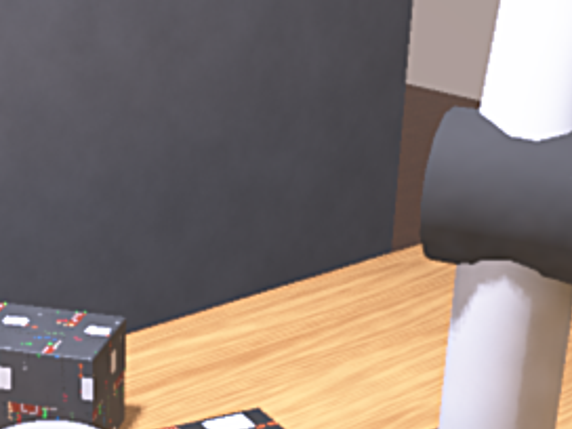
- Could you tell me how far apart the box seen at (5, 371) and the spot at pixel (85, 316) really are? Round it.
- around 7 centimetres
- Next: the spot at pixel (158, 209) or the spot at pixel (518, 402), which is closer to the camera?
- the spot at pixel (518, 402)
- The spot at pixel (207, 421) and the spot at pixel (207, 396): distance? Round it.
- around 11 centimetres
- please estimate depth for the spot at pixel (11, 415)
Round it.
- around 73 centimetres
- Give the depth of the box seen at (5, 371) relative to the camera. Round it.
- around 73 centimetres
